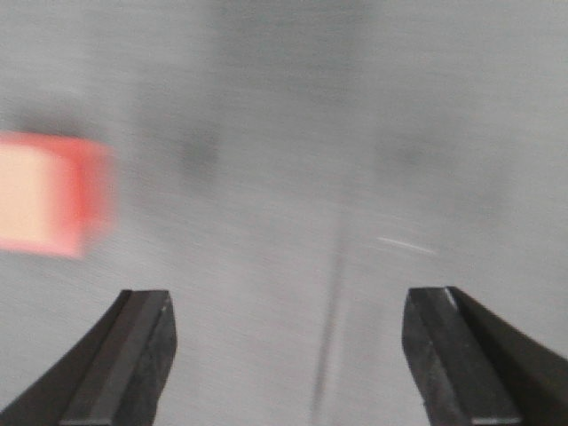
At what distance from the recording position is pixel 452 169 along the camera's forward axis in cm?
17.0

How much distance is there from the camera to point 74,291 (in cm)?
19.1

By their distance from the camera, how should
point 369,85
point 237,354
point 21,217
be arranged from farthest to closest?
point 237,354, point 369,85, point 21,217

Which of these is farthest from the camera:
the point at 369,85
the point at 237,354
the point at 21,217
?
the point at 237,354

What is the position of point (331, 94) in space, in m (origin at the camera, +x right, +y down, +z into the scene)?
(0.018, -0.039, 0.166)

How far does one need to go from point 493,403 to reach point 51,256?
0.576 feet

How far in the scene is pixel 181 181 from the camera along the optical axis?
0.176 metres

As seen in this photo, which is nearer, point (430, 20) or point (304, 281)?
point (430, 20)

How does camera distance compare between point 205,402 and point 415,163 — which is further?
point 205,402

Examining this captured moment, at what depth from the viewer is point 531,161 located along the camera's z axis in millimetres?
168

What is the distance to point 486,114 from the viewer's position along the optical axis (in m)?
0.165

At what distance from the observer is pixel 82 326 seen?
0.640ft

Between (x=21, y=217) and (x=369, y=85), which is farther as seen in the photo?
(x=369, y=85)

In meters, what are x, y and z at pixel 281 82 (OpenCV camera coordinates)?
(-0.001, -0.043, 0.165)

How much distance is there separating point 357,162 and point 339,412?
113 millimetres

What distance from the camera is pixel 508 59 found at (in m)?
0.160

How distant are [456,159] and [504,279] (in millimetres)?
54

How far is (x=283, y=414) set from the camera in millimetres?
199

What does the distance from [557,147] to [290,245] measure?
108 mm

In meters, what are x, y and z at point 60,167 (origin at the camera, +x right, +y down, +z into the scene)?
(-0.072, -0.010, 0.144)

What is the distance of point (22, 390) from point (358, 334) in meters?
0.158

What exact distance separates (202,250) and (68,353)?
97mm

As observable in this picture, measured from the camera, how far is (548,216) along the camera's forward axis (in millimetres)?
172
